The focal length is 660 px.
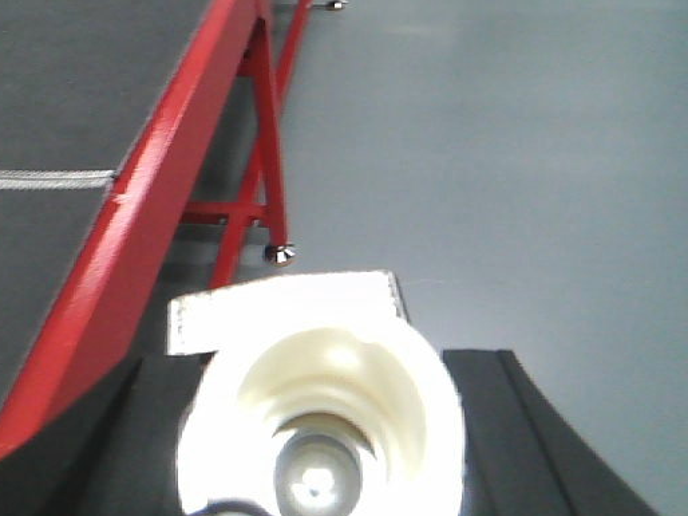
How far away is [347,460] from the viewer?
0.375 feet

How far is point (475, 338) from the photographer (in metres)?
1.50

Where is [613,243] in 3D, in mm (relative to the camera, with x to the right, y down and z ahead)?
(663, -39, 1680)

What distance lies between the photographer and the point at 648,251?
1.66 metres

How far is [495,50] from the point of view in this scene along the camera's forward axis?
232.5cm

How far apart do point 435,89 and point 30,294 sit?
182.4cm

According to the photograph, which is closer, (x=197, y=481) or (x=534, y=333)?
(x=197, y=481)

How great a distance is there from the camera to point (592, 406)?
54.92 inches

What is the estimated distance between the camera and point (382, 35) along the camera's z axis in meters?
2.53

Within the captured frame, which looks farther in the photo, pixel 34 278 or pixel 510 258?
pixel 510 258

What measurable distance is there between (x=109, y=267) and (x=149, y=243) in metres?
0.09

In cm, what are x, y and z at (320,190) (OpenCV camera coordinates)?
(-6.6, -18.9, 185.5)

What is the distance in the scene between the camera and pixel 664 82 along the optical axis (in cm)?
212.3

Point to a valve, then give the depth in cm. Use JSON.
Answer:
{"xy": [404, 410], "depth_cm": 10.7}

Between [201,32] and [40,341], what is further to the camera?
[201,32]

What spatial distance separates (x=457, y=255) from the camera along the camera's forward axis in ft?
5.45

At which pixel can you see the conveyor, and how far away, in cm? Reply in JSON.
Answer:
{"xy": [31, 47], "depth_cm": 82.3}

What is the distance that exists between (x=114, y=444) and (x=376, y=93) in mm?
2200

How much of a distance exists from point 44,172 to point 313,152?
1362 millimetres
